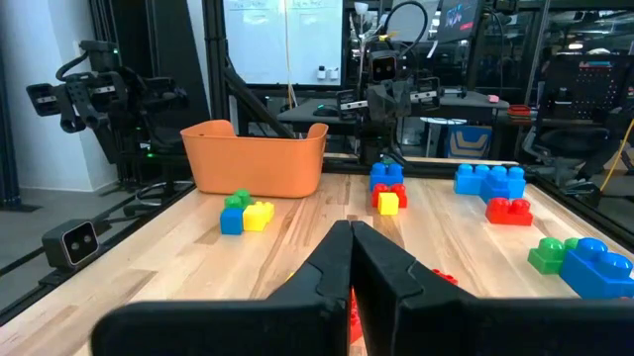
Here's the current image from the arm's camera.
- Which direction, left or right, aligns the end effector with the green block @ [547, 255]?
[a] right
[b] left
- a
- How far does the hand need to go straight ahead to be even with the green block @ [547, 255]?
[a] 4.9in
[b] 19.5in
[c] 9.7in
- c
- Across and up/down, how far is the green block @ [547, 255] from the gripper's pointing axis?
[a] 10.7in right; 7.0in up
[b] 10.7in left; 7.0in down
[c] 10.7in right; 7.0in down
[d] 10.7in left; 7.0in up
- c
